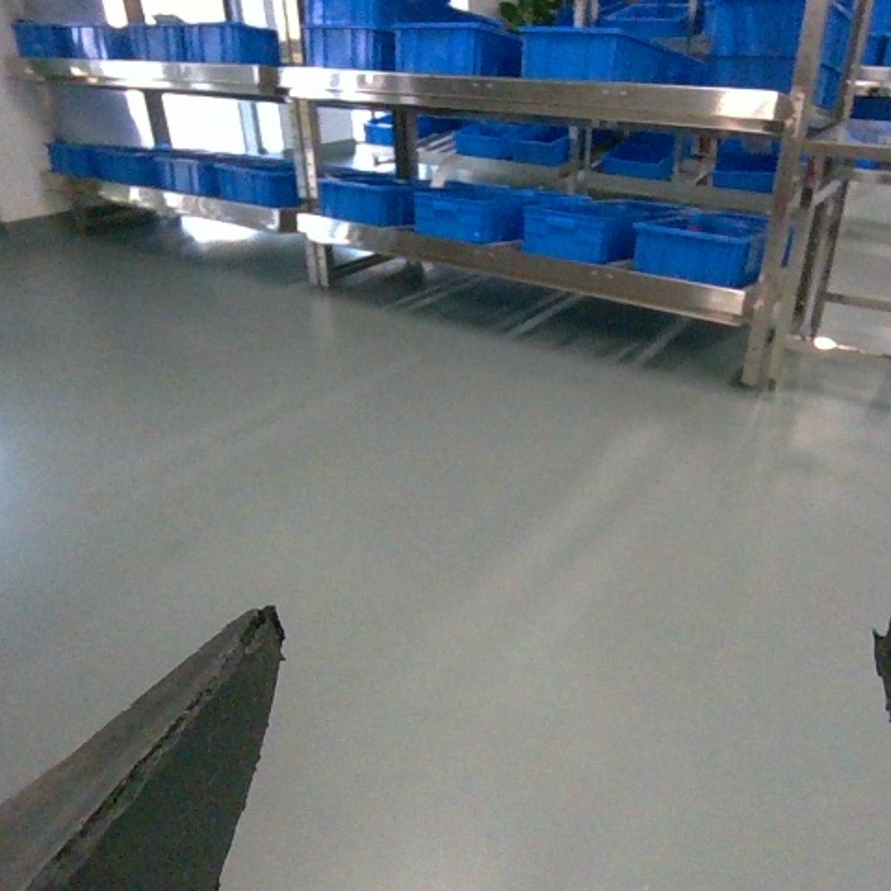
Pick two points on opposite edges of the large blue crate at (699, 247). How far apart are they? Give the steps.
True size ≈ 38.3 cm
Endpoints: (638, 244), (762, 252)
Size in the image = sqrt((762 - 638)^2 + (252 - 244)^2) = 124 px
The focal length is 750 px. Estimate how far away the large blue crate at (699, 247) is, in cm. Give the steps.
Distance = focal length * true size / size in the image = 750 * 38.3 / 124 = 231.7 cm
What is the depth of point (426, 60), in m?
2.449
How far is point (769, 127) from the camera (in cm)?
197.2
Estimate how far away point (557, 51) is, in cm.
224.9
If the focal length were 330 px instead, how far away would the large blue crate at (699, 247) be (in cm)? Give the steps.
Distance = focal length * true size / size in the image = 330 * 38.3 / 124 = 101.9 cm
